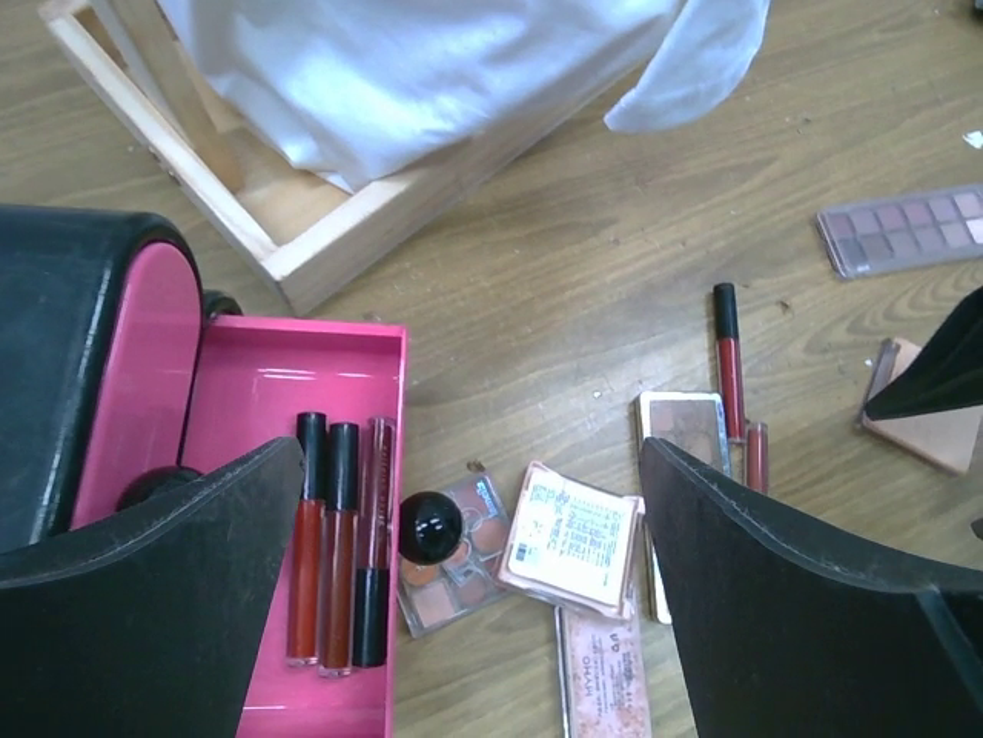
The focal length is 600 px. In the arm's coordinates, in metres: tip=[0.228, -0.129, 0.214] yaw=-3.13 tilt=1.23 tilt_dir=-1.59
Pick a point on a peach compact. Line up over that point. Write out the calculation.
Peach compact: pixel (438, 592)
Going straight down, the gripper lands at: (458, 510)
Offset right in the image ~ -0.008 m
Offset up in the image ~ -0.032 m
Image right, in the arm's axes = (cos(yaw), sin(yaw)) = (cos(-3.13), sin(-3.13)) = (-1.000, -0.012)
Image up, in the arm's axes = (-sin(yaw), cos(yaw)) = (0.012, -1.000)
Move = offset right * image right + offset up * image up = -0.008 * (-1.000, -0.012) + (-0.032) * (0.012, -1.000) = (0.008, 0.032) m
Target = tip + move = (0.228, -0.129) + (0.008, 0.032) = (0.236, -0.097) m
Distance to move = sqrt(0.008**2 + 0.032**2) = 0.033 m
Lined up already (within 0.02 m)? 0.033 >= 0.02, so no
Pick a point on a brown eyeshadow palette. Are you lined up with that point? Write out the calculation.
Brown eyeshadow palette: pixel (876, 237)
Going straight down, the gripper lands at: (458, 510)
Offset right in the image ~ 0.285 m
Offset up in the image ~ 0.196 m
Image right, in the arm's axes = (cos(yaw), sin(yaw)) = (cos(-3.13), sin(-3.13)) = (-1.000, -0.012)
Image up, in the arm's axes = (-sin(yaw), cos(yaw)) = (0.012, -1.000)
Move = offset right * image right + offset up * image up = 0.285 * (-1.000, -0.012) + 0.196 * (0.012, -1.000) = (-0.283, -0.199) m
Target = tip + move = (0.228, -0.129) + (-0.283, -0.199) = (-0.055, -0.328) m
Distance to move = sqrt((-0.283)**2 + (-0.199)**2) = 0.346 m
Lined up (within 0.02 m)? 0.346 >= 0.02, so no
